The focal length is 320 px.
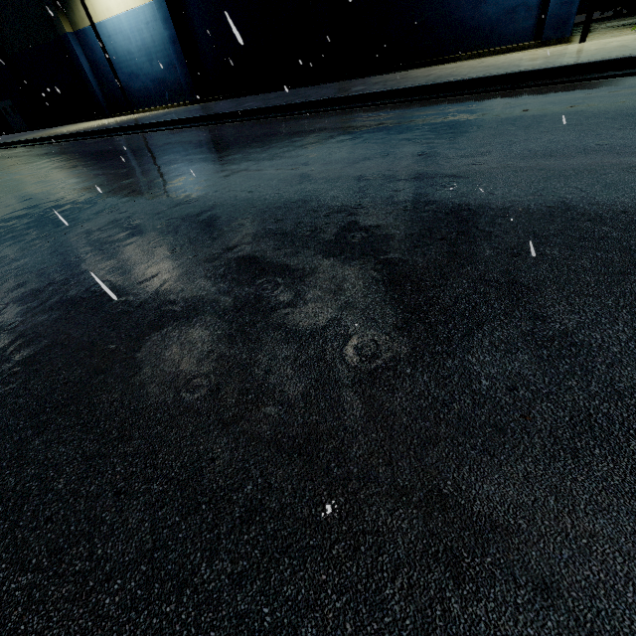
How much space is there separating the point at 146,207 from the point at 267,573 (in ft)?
16.1

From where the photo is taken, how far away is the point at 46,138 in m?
16.9

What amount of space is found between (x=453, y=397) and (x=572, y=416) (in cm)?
45

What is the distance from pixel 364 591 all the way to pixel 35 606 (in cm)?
113

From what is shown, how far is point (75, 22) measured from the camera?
2203 cm

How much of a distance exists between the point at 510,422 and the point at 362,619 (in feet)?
2.93

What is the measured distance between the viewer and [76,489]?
1.40 meters

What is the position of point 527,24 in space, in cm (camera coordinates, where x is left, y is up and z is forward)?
(-854, 1199, 1298)

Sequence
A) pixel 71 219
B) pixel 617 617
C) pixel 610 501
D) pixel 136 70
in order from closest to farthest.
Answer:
pixel 617 617 < pixel 610 501 < pixel 71 219 < pixel 136 70

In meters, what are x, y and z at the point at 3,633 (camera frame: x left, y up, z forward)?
(1.04, -1.04, 1.05)

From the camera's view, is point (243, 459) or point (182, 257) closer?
point (243, 459)

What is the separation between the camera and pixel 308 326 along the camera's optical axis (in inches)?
78.6

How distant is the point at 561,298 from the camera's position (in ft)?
5.99

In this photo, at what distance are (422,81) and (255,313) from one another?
9.81 m

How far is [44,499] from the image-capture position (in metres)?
1.39

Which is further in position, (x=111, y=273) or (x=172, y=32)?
(x=172, y=32)

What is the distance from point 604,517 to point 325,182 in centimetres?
406

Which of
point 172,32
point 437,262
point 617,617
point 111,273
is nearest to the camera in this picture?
point 617,617

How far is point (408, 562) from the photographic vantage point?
1020 mm

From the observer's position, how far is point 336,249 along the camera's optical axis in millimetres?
2707

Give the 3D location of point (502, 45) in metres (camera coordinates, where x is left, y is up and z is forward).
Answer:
(-7.92, 11.72, 13.66)

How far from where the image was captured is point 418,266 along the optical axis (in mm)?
2309

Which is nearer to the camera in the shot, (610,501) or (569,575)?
(569,575)
